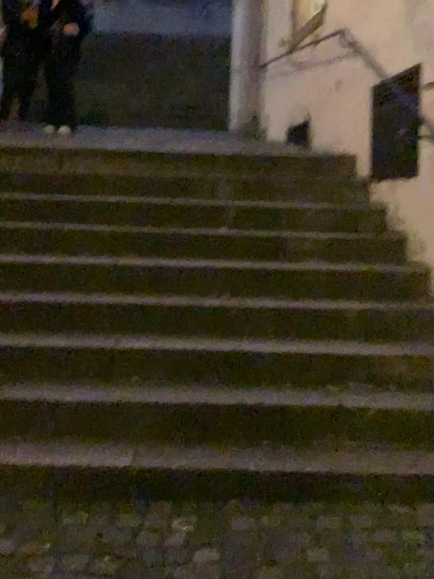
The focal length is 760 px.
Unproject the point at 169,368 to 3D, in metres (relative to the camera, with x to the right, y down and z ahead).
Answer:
(-0.22, 0.36, 3.56)

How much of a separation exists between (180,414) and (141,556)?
86 cm

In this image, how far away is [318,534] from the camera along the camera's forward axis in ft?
8.65

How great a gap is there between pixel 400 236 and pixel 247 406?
5.20 ft

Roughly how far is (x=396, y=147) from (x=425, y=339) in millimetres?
1204

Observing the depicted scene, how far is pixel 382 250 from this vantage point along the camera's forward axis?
4.40 metres

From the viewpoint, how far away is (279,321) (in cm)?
377

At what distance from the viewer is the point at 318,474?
3.01m

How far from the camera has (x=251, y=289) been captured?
4019 mm

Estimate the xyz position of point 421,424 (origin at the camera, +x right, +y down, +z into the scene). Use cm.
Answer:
(85, 56, 324)

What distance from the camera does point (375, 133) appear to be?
469cm

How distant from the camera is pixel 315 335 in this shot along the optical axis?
3753mm

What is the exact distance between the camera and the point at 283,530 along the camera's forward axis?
2.66 m

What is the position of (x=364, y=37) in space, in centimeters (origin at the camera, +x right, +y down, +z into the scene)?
(97, -165, 491)

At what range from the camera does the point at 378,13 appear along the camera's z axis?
184 inches
